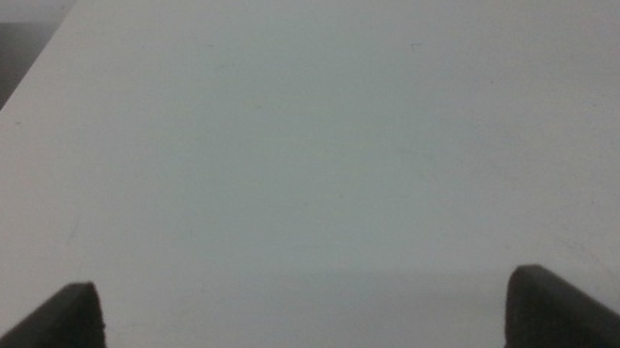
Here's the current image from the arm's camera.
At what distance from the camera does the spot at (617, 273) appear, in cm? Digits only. 30.7
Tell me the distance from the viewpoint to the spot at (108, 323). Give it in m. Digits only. 0.281
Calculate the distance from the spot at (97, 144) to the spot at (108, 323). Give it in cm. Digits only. 14.7
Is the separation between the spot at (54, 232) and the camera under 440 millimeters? Yes
